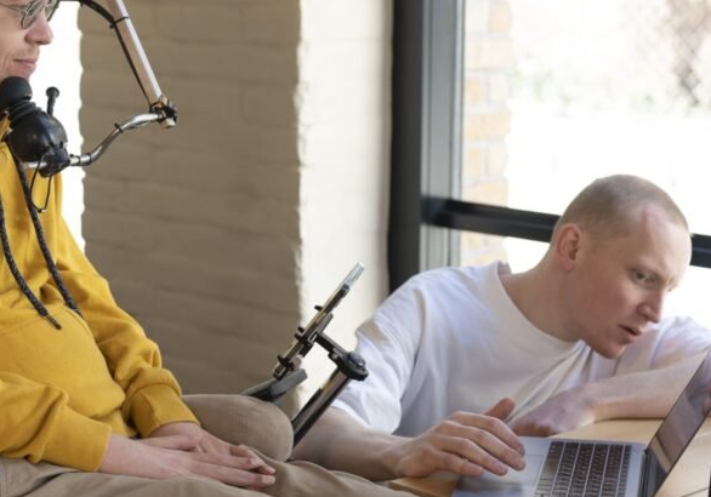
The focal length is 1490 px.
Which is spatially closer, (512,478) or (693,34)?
(512,478)

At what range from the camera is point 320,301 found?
9.87 ft

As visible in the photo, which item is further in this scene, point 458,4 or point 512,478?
point 458,4

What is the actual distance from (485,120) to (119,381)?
3.80ft

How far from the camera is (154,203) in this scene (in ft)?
10.5

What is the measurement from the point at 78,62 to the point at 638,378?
6.06 feet

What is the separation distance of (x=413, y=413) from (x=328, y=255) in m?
0.64

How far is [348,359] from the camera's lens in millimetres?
2146

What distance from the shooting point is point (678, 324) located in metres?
2.42

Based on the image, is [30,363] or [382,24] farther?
[382,24]

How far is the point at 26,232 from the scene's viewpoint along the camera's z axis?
210cm

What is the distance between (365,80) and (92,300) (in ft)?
3.22

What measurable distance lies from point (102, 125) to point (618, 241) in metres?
1.39

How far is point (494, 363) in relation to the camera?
2401 mm

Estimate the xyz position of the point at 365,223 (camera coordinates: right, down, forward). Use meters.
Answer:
(0.02, -0.05, 3.07)

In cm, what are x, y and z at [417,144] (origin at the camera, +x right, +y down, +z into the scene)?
(13, -21, 305)

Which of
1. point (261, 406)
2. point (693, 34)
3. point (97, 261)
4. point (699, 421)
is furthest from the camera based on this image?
point (97, 261)

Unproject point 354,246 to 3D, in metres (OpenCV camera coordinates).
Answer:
(0.00, 0.00, 3.04)

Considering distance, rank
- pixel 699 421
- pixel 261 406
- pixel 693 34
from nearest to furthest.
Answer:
1. pixel 699 421
2. pixel 261 406
3. pixel 693 34

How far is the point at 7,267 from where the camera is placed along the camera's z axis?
6.67 ft

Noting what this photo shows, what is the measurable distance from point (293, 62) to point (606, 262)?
0.86 m

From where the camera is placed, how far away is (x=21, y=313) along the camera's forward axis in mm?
2009

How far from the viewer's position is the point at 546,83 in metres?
2.96
